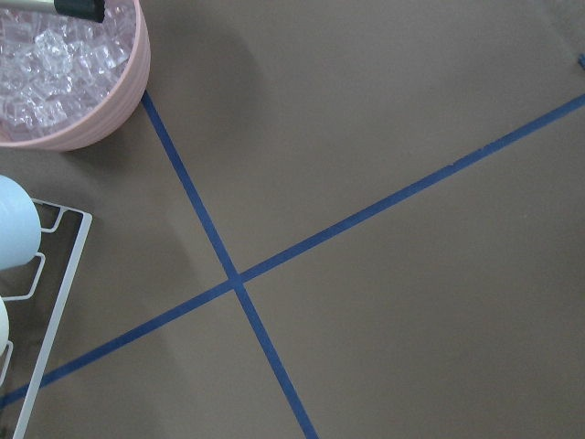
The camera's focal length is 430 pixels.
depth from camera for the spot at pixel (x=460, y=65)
I'd estimate 0.413 m.

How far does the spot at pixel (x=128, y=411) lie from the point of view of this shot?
0.382 m from the camera.

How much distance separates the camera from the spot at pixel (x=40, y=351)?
Estimated at 0.386 m.

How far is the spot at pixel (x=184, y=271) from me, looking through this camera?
I'd estimate 0.398 m.

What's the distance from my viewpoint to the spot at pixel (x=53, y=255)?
Depth: 0.403 m.

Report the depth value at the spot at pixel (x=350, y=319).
That's 0.383 m.

